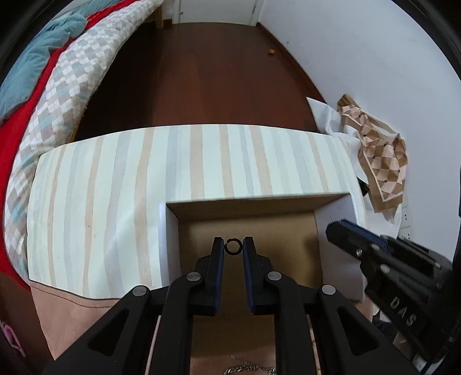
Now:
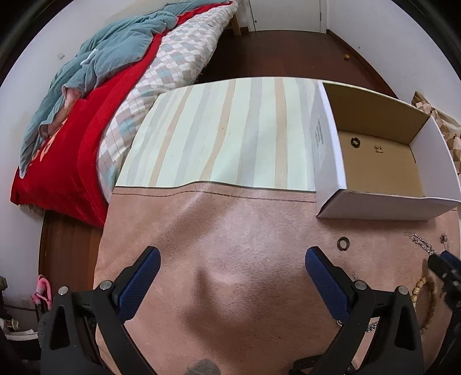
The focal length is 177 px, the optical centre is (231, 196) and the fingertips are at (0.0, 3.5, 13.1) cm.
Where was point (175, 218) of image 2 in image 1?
[80, 323]
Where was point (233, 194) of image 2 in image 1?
[112, 305]
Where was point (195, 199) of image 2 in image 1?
[86, 311]
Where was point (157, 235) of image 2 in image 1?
[75, 334]
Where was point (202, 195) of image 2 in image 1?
[89, 310]
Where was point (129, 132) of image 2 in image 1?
[21, 219]
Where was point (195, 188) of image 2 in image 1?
[83, 303]
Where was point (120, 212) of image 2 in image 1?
[44, 305]
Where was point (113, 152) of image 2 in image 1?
[15, 245]
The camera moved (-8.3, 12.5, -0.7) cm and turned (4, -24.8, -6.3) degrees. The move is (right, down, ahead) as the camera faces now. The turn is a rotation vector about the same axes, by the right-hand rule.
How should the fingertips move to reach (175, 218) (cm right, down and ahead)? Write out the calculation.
In image 1: (80, 323)
Lens distortion: too large to triangulate
Estimated depth ≈ 18.1 cm
Right of the camera ≈ -6.1 cm
Down from the camera ≈ 2.4 cm
From the fingertips = (right, down, depth) - fingertips = (-6.1, 2.4, 18.1) - (0.0, 3.5, 13.1) = (-6.1, -1.1, 5.0) cm
If I closed now, would that point be between the fingertips? no
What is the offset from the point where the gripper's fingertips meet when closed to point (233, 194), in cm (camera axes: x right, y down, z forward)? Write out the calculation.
In image 1: (112, 305)
Lens distortion: too large to triangulate
Estimated depth ≈ 18.3 cm
Right of the camera ≈ 0.1 cm
Down from the camera ≈ -0.1 cm
From the fingertips = (right, down, depth) - fingertips = (0.1, -0.1, 18.3) - (0.0, 3.5, 13.1) = (0.1, -3.6, 5.2) cm
If I closed now, would that point be between the fingertips? no
